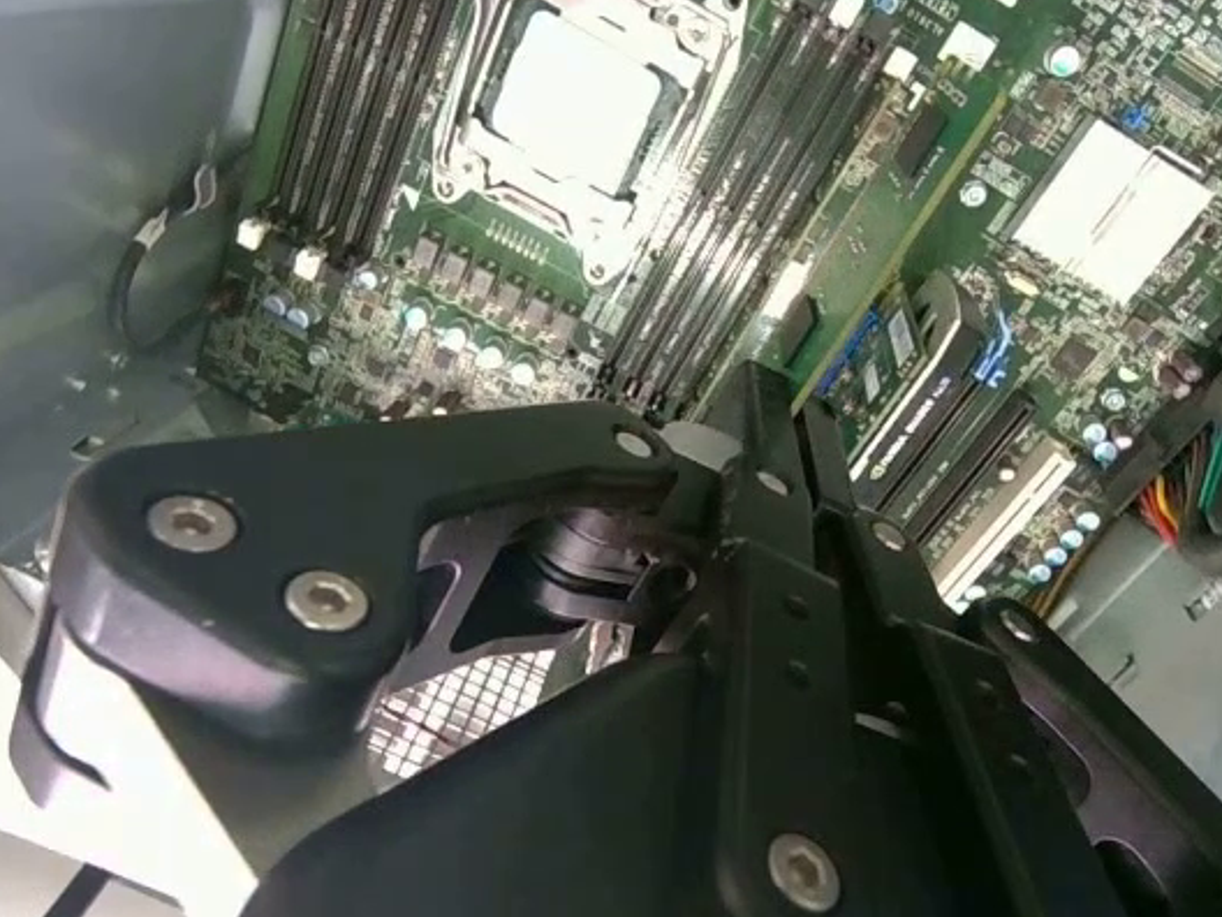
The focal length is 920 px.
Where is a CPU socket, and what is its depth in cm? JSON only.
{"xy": [593, 72], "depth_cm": 27.2}
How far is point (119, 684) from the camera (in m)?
0.067
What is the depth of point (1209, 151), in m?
0.272
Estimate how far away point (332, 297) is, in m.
0.324
